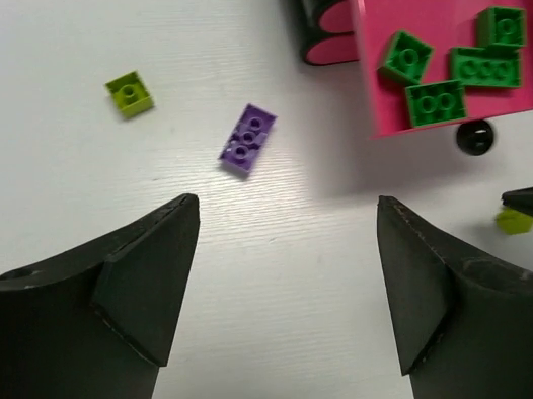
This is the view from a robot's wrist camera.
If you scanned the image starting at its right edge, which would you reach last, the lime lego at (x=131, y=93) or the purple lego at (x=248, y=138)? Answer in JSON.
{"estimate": "the lime lego"}

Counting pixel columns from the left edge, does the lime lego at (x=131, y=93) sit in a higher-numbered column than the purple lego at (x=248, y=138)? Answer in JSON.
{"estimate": "no"}

